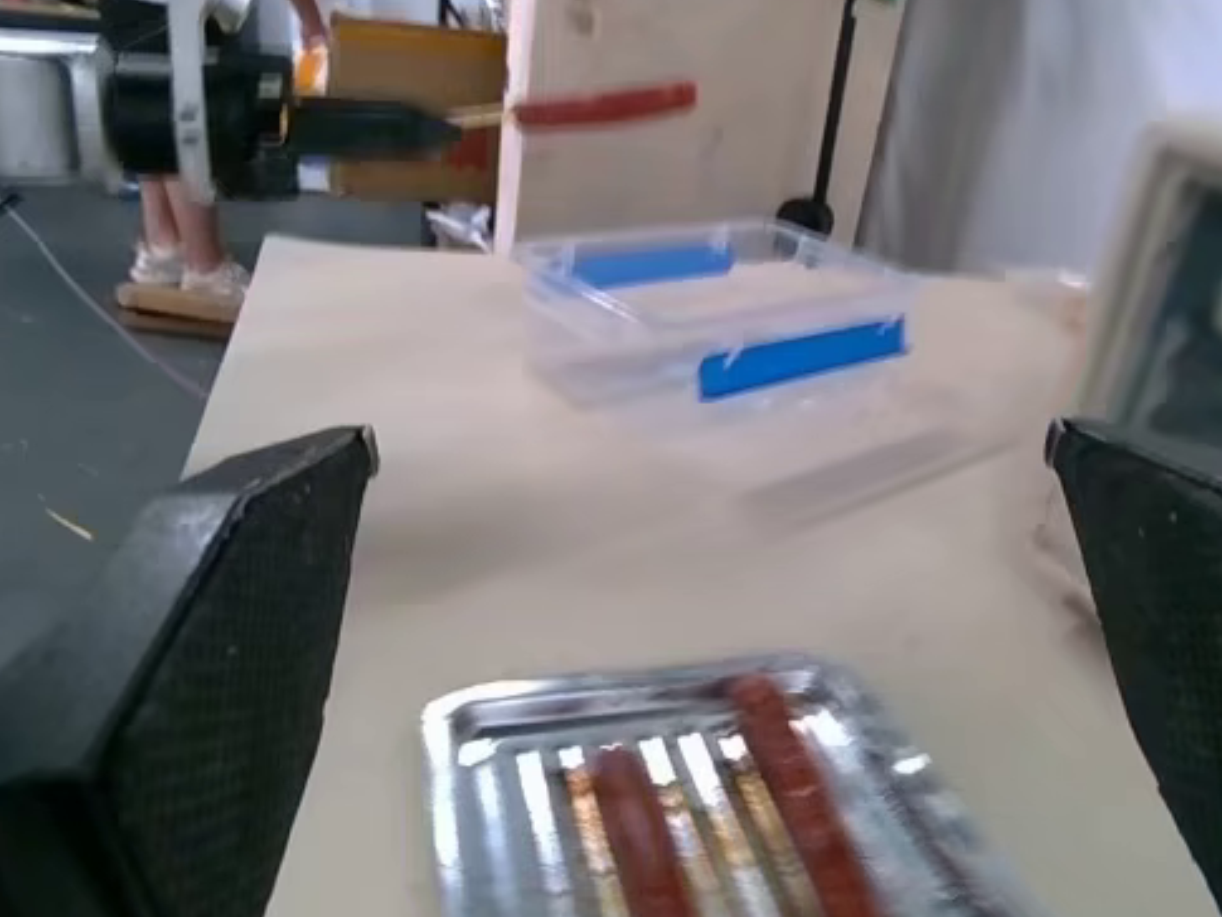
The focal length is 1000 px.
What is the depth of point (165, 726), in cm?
6.0
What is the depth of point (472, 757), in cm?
28.9
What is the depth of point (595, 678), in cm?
31.4
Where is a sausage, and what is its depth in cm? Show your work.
Position in the image: (663, 913)
Opposite edges: (624, 891), (681, 872)
Apparent size = sqrt((681 - 624)^2 + (891 - 872)^2) = 60 px
True size: about 1.5 cm
Depth = focal length * true size / apparent size = 1000 * 1.5 / 60 = 25.0 cm
